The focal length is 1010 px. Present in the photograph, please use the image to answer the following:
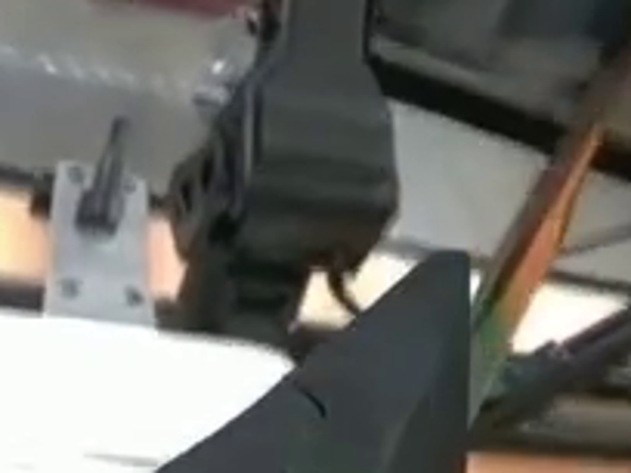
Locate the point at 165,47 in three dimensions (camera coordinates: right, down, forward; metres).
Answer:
(-0.412, -0.534, 2.887)

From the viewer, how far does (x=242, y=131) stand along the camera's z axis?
0.427 meters

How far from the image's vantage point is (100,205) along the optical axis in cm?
57.6

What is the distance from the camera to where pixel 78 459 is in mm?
414

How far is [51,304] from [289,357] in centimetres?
11.1

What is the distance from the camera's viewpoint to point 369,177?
0.437 metres

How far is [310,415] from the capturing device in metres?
0.070

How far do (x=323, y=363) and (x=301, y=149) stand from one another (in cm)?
34.9

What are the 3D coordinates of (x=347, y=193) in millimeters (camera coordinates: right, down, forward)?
(15, -19, 435)

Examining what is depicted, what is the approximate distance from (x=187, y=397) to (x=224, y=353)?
2.7 centimetres

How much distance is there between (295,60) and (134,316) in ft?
0.489

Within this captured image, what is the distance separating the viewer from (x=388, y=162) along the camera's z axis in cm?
44.1

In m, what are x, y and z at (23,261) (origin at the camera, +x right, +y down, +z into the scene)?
(-0.145, 0.011, 0.547)

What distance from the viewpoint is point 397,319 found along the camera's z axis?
86 millimetres

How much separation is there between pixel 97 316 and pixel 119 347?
50mm

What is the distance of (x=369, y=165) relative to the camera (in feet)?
1.430

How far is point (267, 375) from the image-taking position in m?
0.462
